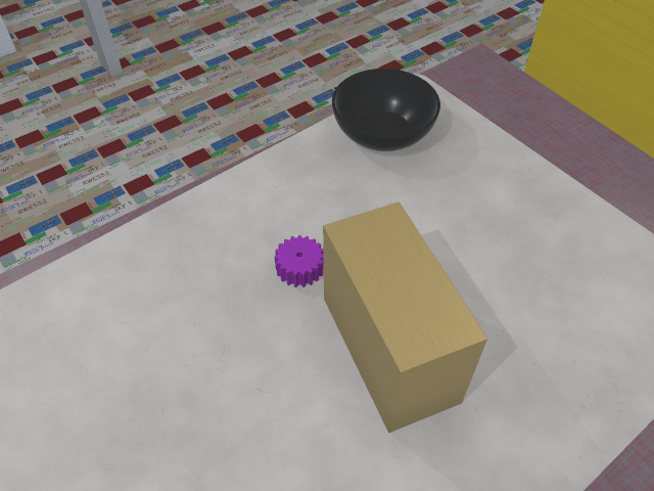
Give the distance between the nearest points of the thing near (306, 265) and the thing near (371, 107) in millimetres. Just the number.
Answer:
126
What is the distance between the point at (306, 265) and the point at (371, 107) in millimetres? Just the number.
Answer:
239
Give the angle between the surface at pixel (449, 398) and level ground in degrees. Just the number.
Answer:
90
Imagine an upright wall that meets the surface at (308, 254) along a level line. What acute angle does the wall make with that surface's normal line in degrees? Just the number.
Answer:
1
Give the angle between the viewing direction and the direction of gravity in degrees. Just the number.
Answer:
38
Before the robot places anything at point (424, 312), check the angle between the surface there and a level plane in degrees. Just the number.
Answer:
0
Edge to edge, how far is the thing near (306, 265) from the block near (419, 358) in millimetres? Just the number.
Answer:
19
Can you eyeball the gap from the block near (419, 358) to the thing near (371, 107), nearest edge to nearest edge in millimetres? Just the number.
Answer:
138
